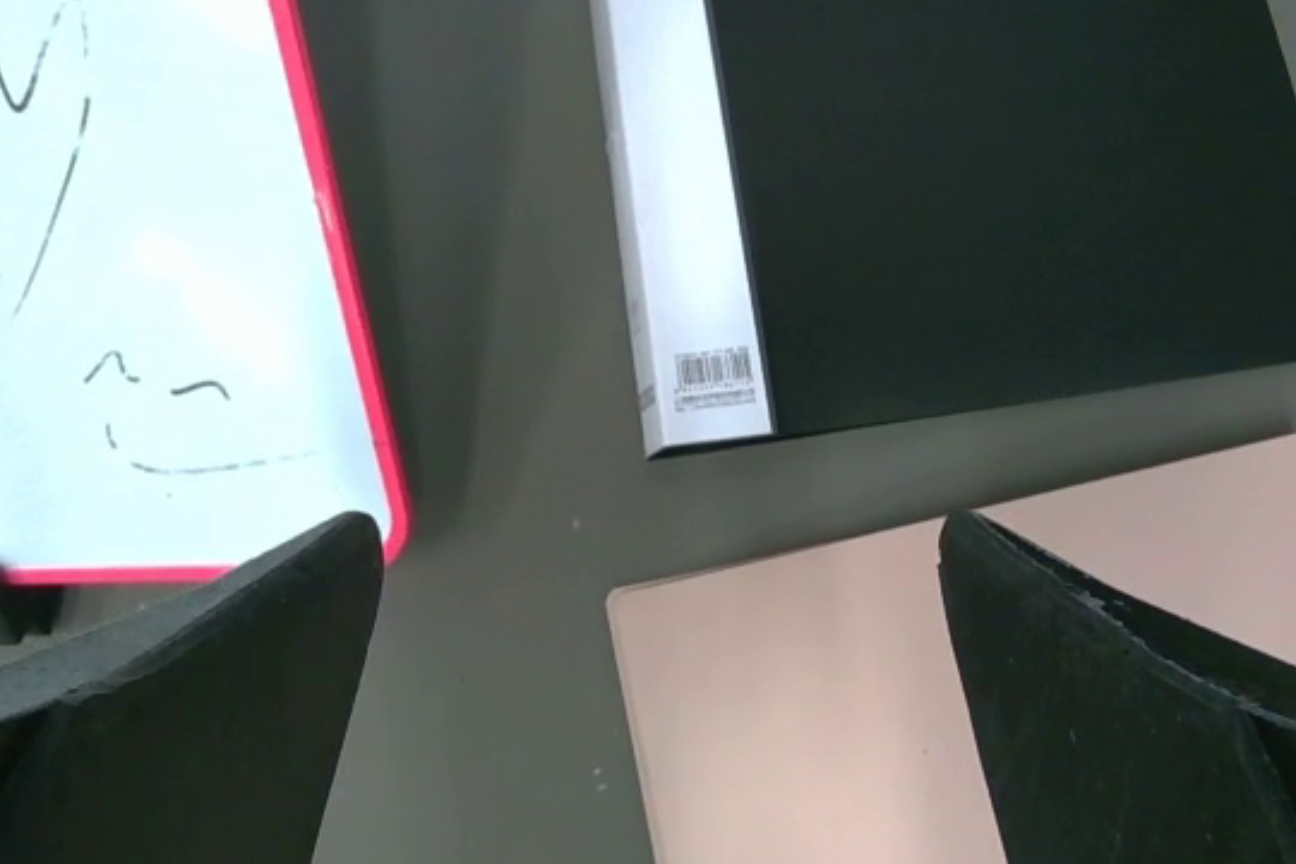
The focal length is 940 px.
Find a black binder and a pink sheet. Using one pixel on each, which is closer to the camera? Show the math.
Black binder: at (994, 85), depth ≈ 33.5 cm
Pink sheet: at (838, 745), depth ≈ 30.0 cm
Comparison: 30.0 < 33.5
Answer: pink sheet
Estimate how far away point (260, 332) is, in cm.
27.6
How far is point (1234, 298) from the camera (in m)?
0.314
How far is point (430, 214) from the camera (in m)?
0.357
